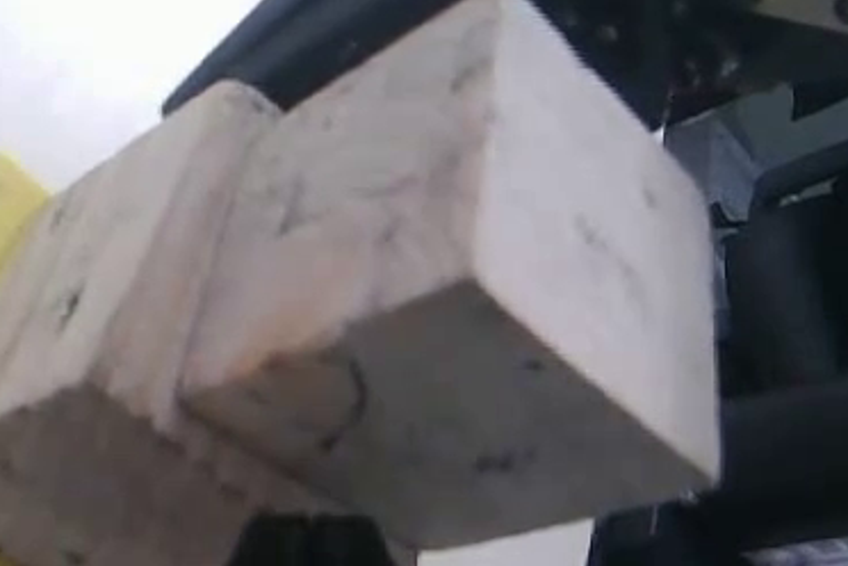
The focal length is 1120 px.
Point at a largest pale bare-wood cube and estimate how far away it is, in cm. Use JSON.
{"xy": [457, 322], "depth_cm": 9.4}
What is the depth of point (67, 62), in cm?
36.9
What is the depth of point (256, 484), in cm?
11.9
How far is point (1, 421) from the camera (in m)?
0.12
